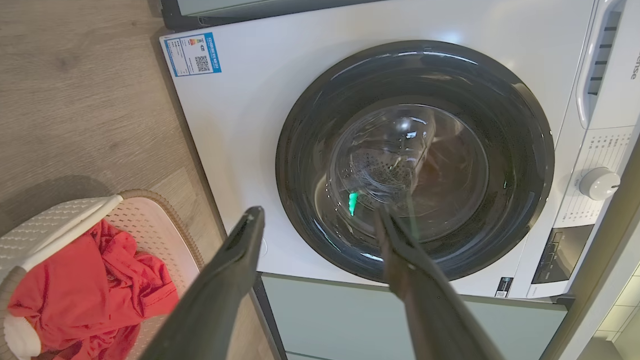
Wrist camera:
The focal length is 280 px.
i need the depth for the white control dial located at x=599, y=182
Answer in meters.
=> about 0.42 meters
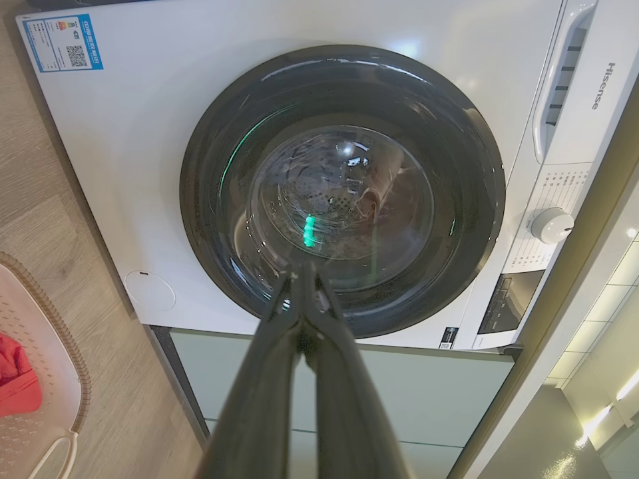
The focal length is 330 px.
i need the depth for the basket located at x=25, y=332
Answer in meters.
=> about 0.38 meters
